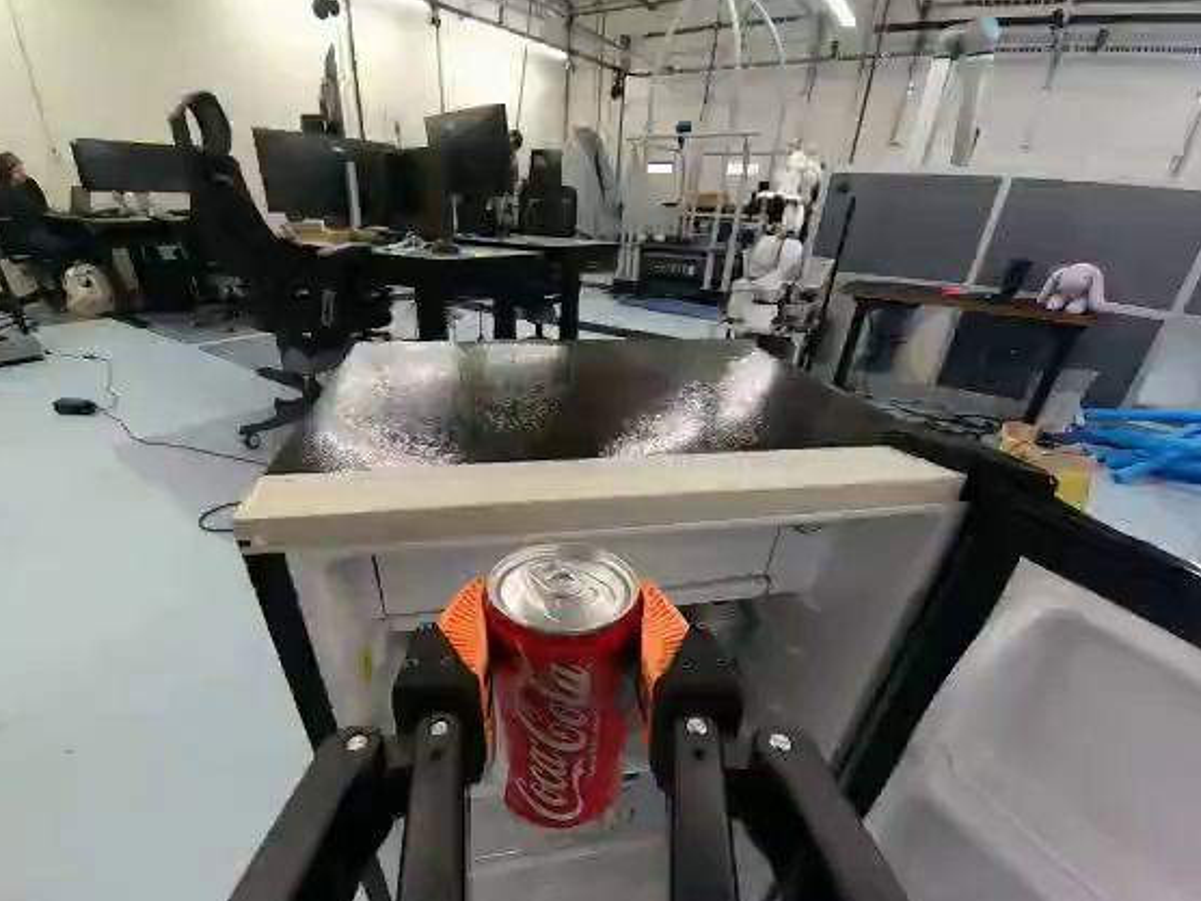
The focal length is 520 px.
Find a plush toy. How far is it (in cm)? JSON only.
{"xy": [1074, 290], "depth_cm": 217.3}
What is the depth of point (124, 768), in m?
0.961
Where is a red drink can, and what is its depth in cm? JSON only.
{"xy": [560, 599], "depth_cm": 18.0}
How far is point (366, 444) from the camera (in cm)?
34.9
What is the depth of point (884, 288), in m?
2.654
